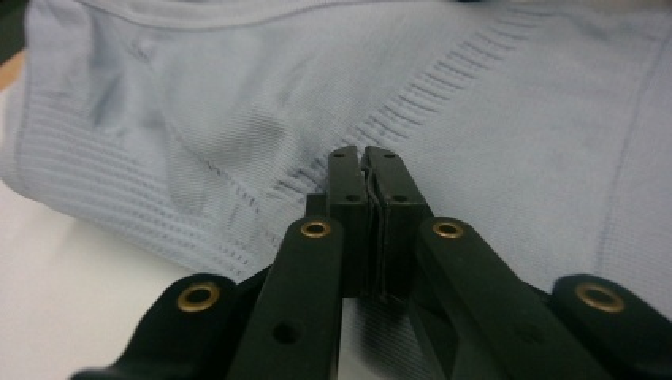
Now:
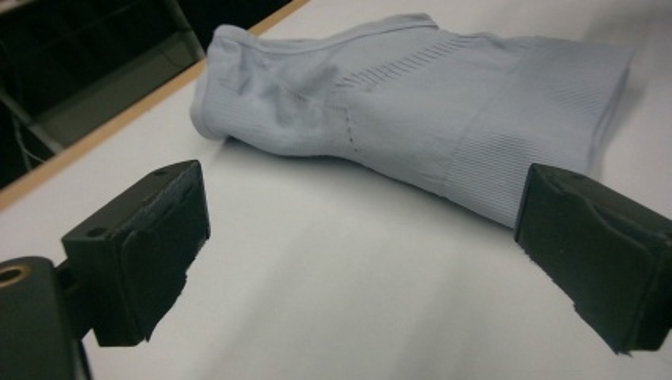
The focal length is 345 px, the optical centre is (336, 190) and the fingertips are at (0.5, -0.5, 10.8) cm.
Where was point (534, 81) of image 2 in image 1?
out of view
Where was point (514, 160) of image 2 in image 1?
out of view
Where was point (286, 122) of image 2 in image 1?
[190, 213]
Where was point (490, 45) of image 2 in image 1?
[578, 33]
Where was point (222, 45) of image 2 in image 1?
[52, 10]
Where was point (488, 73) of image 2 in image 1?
[586, 104]
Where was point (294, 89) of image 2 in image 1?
[193, 143]
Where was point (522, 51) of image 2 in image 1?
[651, 47]
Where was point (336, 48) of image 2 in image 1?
[277, 29]
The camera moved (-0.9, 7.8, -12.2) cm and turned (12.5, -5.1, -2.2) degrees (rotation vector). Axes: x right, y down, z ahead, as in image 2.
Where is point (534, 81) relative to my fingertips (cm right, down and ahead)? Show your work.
In image 1: out of view, so can't triangulate
Depth by eye ≈ 21.9 cm
Right of the camera ≈ 12.7 cm
Down from the camera ≈ -7.0 cm
Offset = (right, down, depth) - fingertips = (12.7, -7.0, 21.9) - (0.5, -0.5, 10.8) = (12.2, -6.5, 11.1) cm
If I closed now, would that point be between the fingertips? no
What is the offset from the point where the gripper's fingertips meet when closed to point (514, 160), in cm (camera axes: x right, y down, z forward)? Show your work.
In image 1: out of view, so can't triangulate
Depth by eye ≈ 16.2 cm
Right of the camera = (x - centre x) · depth / focal length = (514 - 336) · 16.2 / 345 = 8.4 cm
Down from the camera = (y - centre y) · depth / focal length = (160 - 190) · 16.2 / 345 = -1.4 cm
Offset = (right, down, depth) - fingertips = (8.4, -1.4, 16.2) - (0.5, -0.5, 10.8) = (7.9, -0.9, 5.4) cm
If I closed now, would that point be between the fingertips? no
